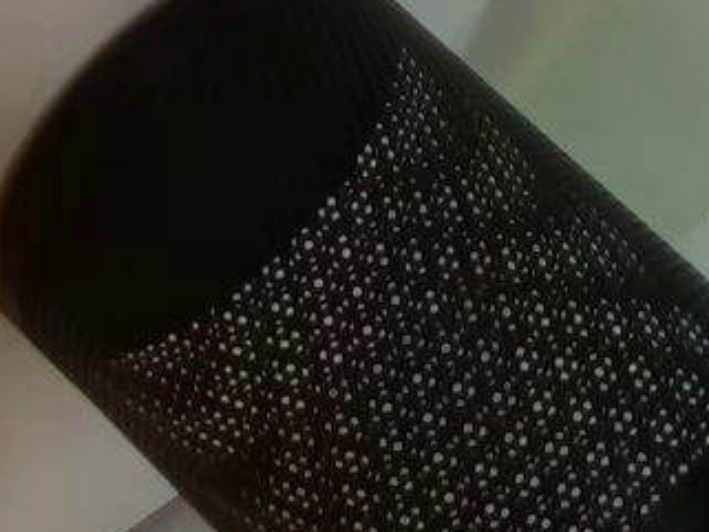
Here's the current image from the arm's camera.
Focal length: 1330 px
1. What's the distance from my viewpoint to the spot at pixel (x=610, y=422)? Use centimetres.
16.8 cm
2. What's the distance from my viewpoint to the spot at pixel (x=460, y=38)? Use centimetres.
27.7 cm
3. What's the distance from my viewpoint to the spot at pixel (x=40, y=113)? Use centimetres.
18.8 cm
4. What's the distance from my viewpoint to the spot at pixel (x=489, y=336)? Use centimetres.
17.6 cm
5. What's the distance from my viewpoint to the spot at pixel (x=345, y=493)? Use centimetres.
17.8 cm
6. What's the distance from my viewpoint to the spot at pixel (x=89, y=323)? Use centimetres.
19.9 cm
